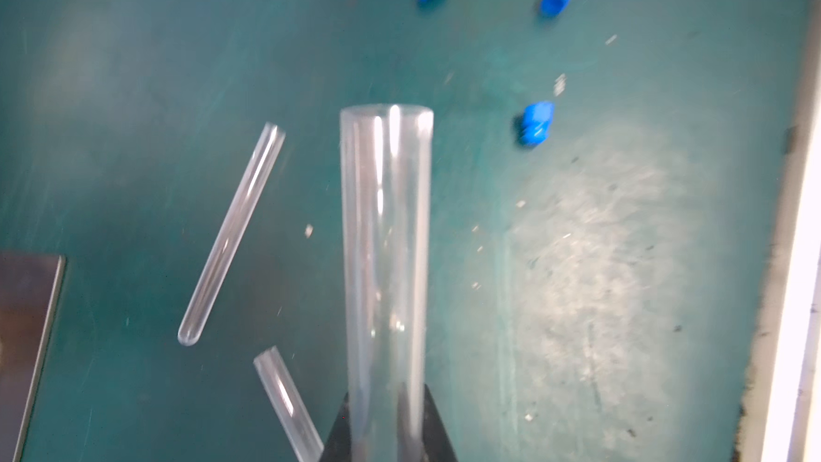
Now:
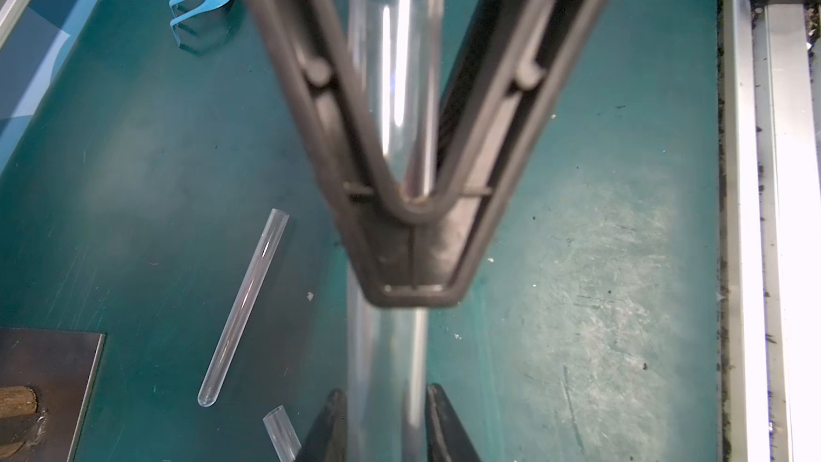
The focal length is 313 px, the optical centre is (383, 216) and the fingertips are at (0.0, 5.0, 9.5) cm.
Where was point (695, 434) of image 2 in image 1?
[717, 398]
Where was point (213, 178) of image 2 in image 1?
[191, 83]
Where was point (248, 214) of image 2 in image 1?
[235, 131]
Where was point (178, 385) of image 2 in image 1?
[155, 319]
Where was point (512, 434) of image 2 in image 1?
[526, 389]
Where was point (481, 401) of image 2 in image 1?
[495, 354]
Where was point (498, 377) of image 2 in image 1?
[517, 331]
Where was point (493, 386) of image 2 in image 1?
[511, 339]
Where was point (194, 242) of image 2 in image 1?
[169, 159]
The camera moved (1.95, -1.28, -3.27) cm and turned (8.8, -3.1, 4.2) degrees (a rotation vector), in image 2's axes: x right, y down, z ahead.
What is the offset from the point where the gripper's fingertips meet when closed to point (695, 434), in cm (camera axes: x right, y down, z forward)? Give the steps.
Same point in image 1: (717, 398)
Lens distortion: small
With the camera's turn undone = (717, 398) rotated by (-8.8, 3.1, -4.2) degrees = (813, 454)
Disparity in x = 813 - 695 = 118 px
Pixels from centre = 813 - 383 = 430 px
Depth = (focal length * move right - pixels from centre * move ahead) / disparity = (313 * 1.95 - 430 * (-3.27)) / 118 = (610.35 - (-1406.1)) / 118 = 2016.45 / 118 = 17.1 cm
Right of the camera: about 17.2 cm
Down from the camera: about 11.1 cm
From the fingertips = (right, down, depth) - fingertips = (17.2, 11.1, 17.1) - (0.0, 5.0, 9.5) = (17.2, 6.1, 7.6) cm
If I closed now, would that point be between the fingertips? no
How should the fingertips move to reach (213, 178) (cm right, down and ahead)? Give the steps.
Same point in image 1: (191, 83)
Lens distortion: small, but non-square pixels can throw off triangulation
Depth by eye: about 29.5 cm
Right of the camera: about -16.1 cm
Down from the camera: about -3.4 cm
From the fingertips = (right, down, depth) - fingertips = (-16.1, -3.4, 29.5) - (0.0, 5.0, 9.5) = (-16.1, -8.4, 20.0) cm
If I closed now, would that point be between the fingertips? no
